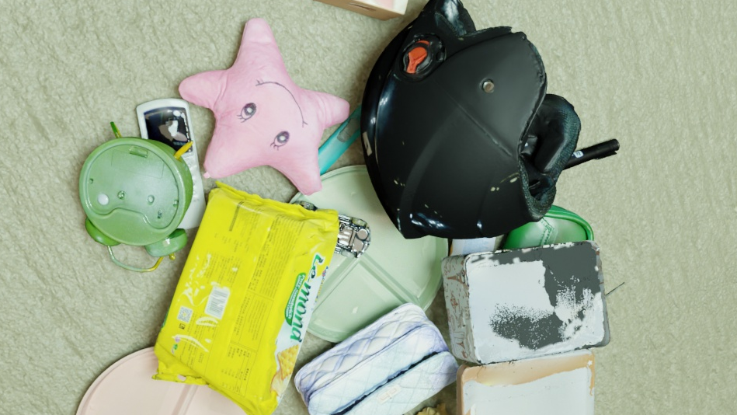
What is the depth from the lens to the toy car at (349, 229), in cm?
84.2
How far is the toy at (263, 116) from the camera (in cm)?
80.2
